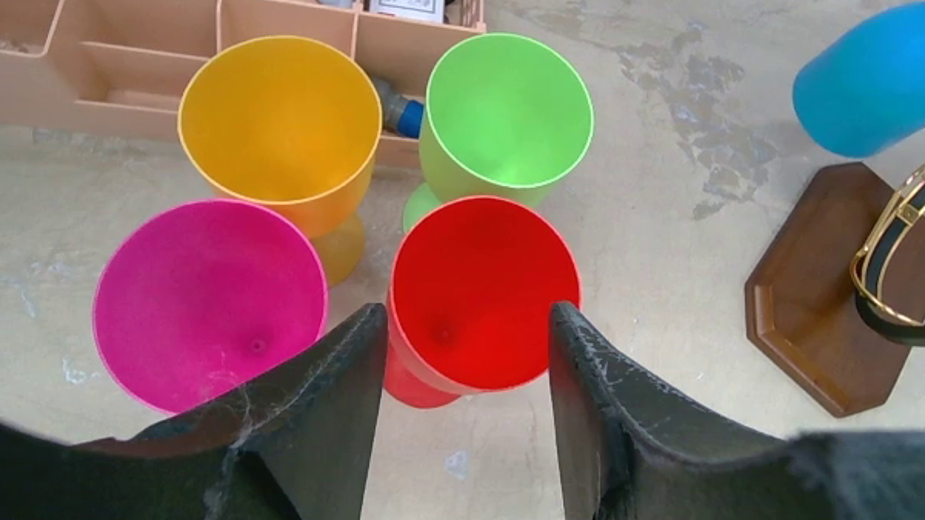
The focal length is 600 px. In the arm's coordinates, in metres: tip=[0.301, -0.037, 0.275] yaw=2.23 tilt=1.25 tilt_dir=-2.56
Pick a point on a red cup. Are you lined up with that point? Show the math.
Red cup: pixel (484, 268)
Spot straight below the gripper: (421, 374)
Error right in the image ~ 0.035 m
Error up in the image ~ 0.063 m
Image right, in the arm's axes = (cos(yaw), sin(yaw)) = (cos(2.23), sin(2.23)) = (-0.612, 0.790)
Image up, in the arm's axes = (-sin(yaw), cos(yaw)) = (-0.790, -0.612)
Move = error right * image right + error up * image up = 0.035 * (-0.612, 0.790) + 0.063 * (-0.790, -0.612) = (-0.071, -0.011) m
Target = tip + move = (0.301, -0.037) + (-0.071, -0.011) = (0.230, -0.048) m
Distance to move = sqrt((-0.071)**2 + (-0.011)**2) = 0.072 m
Lined up (within 0.02 m)? 0.072 >= 0.02, so no
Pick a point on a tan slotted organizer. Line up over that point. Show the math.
Tan slotted organizer: pixel (103, 40)
Spot straight below the gripper: (421, 374)
Error right in the image ~ -0.198 m
Error up in the image ~ 0.216 m
Image right, in the arm's axes = (cos(yaw), sin(yaw)) = (cos(2.23), sin(2.23)) = (-0.612, 0.790)
Image up, in the arm's axes = (-sin(yaw), cos(yaw)) = (-0.790, -0.612)
Move = error right * image right + error up * image up = -0.198 * (-0.612, 0.790) + 0.216 * (-0.790, -0.612) = (-0.049, -0.289) m
Target = tip + move = (0.301, -0.037) + (-0.049, -0.289) = (0.252, -0.326) m
Distance to move = sqrt((-0.049)**2 + (-0.289)**2) = 0.293 m
Lined up before moving (within 0.02 m)? 0.293 >= 0.02, so no
